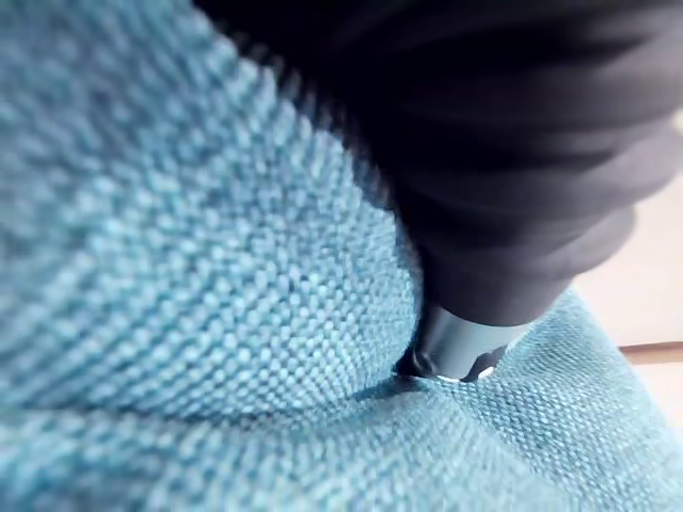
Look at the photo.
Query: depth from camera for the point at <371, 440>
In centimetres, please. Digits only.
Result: 6.8
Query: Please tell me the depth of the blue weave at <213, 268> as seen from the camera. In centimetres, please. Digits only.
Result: 5.1
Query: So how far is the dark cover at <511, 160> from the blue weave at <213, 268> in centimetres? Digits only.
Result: 5.3
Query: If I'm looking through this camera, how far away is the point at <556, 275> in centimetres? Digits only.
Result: 7.2
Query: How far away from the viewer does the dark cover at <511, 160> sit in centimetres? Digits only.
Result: 5.6
